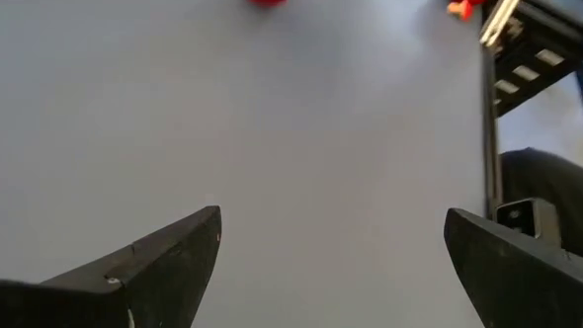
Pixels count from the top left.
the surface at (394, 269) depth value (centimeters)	28.1
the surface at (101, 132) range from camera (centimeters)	25.4
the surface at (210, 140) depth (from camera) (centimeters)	28.0
